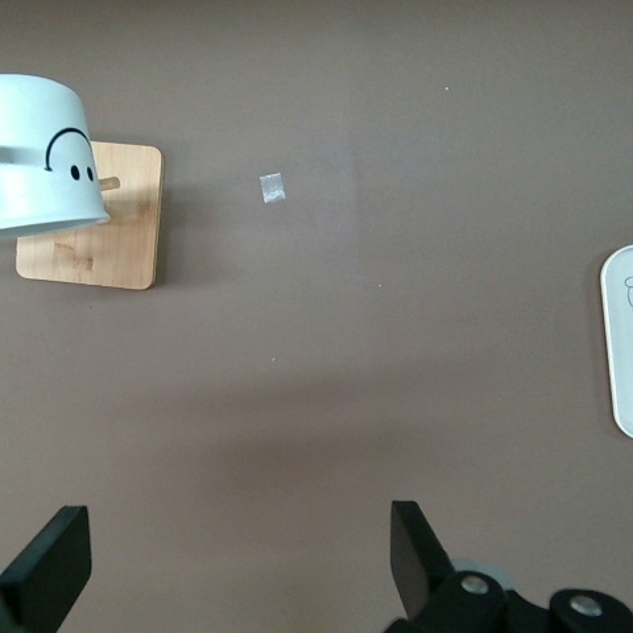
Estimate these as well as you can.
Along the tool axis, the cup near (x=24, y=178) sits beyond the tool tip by 14.8 cm.
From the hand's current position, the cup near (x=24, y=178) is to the left.
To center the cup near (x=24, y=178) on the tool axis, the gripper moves 13.9 cm to the left and 13.5 cm up.
